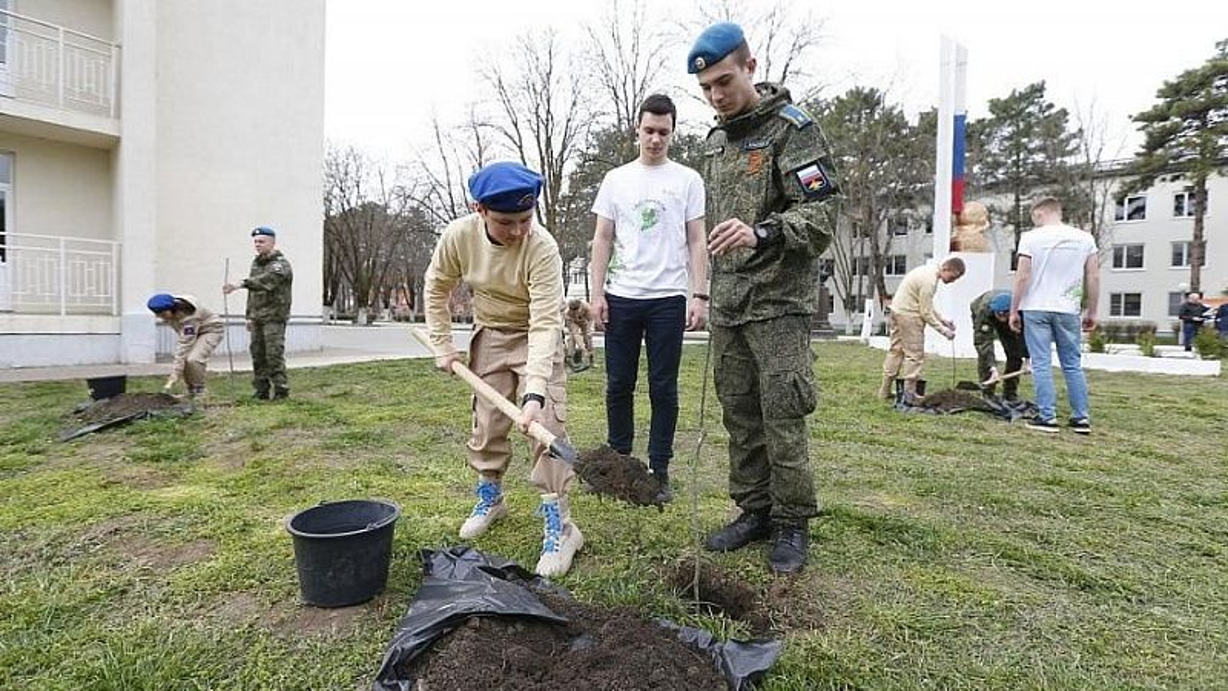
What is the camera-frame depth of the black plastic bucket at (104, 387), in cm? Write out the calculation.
Edges: (87, 388), (127, 382)
Actual span across the line of sight ≈ 38.2 cm
Span in pixels = √((127 - 87)² + (388 - 382)²) = 40 px
Focal length ≈ 670 px
Distance = focal length · actual span / span in pixels = 670 · 38.2 / 40 = 639.9 cm
